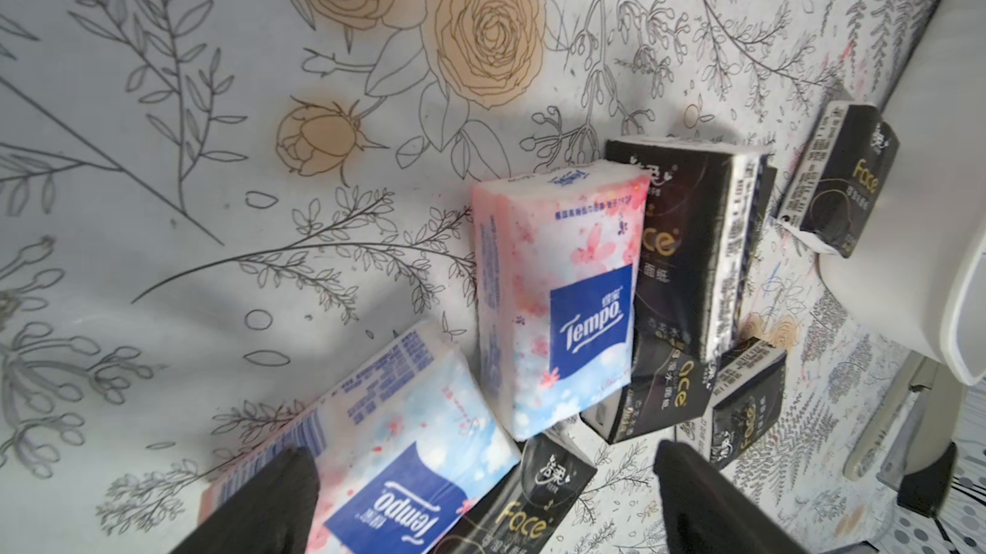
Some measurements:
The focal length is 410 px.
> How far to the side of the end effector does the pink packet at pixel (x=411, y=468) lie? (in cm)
Should be 1.8 centimeters left.
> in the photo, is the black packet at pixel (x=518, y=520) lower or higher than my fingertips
The black packet at pixel (x=518, y=520) is lower in the photo.
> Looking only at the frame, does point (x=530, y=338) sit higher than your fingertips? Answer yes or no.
Yes.
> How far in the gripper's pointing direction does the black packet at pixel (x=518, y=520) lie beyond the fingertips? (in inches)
0.9 inches.
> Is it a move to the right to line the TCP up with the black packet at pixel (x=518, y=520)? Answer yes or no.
yes
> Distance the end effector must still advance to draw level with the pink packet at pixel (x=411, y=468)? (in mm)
Roughly 9 millimeters.
